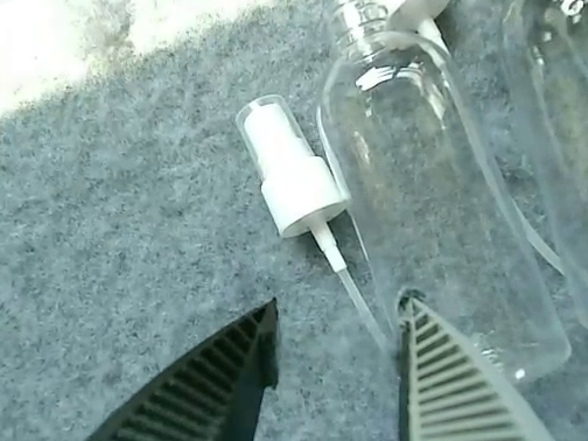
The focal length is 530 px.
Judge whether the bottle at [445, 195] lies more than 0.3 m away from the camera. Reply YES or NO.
NO
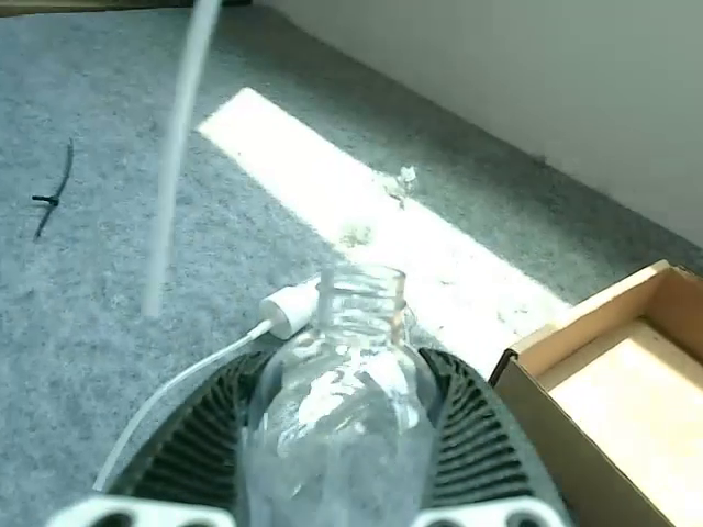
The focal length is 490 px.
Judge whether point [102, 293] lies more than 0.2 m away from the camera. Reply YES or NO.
YES
